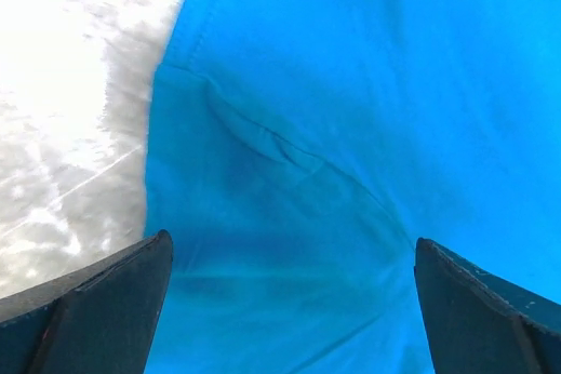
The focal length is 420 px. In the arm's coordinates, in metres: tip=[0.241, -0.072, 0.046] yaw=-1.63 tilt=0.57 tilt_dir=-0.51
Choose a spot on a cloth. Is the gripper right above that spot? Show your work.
Cloth: pixel (369, 92)
Going straight down, the gripper lands at: (274, 208)
Offset right in the picture ≈ 0.037 m
Offset up in the picture ≈ 0.048 m
Picture right, in the arm's axes = (cos(yaw), sin(yaw)) = (cos(-1.63), sin(-1.63)) = (-0.059, -0.998)
Picture up, in the arm's axes = (-sin(yaw), cos(yaw)) = (0.998, -0.059)
Move = offset right * picture right + offset up * picture up = 0.037 * (-0.059, -0.998) + 0.048 * (0.998, -0.059) = (0.046, -0.040) m
Target = tip + move = (0.241, -0.072) + (0.046, -0.040) = (0.287, -0.112) m
Distance to move = sqrt(0.046^2 + (-0.040)^2) = 0.061 m
Lined up (within 0.02 m)? 0.061 >= 0.02, so no
